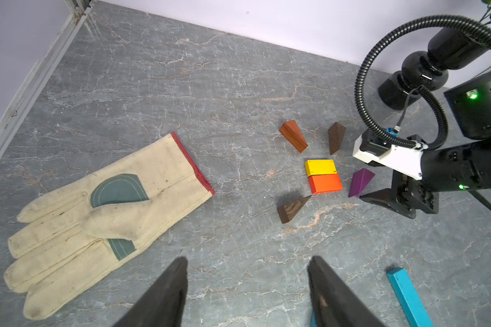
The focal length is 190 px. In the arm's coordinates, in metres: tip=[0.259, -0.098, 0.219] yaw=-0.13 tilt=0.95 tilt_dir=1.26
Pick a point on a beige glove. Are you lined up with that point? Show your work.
Beige glove: pixel (107, 217)
Going straight down, the gripper lands at: (211, 262)
Error right in the picture ~ -0.145 m
Error up in the picture ~ 0.053 m
Picture right, in the arm's axes = (cos(yaw), sin(yaw)) = (cos(-0.13), sin(-0.13)) = (0.992, -0.130)
Picture up, in the arm's axes = (-sin(yaw), cos(yaw)) = (0.130, 0.992)
Move = error right * picture right + error up * picture up = -0.145 * (0.992, -0.130) + 0.053 * (0.130, 0.992) = (-0.137, 0.071) m
Goal = tip + move = (0.259, -0.098) + (-0.137, 0.071) = (0.122, -0.027) m
Length of the move = sqrt((-0.137)**2 + 0.071**2) = 0.154 m
Lined up (within 0.02 m)? 0.154 >= 0.02, so no
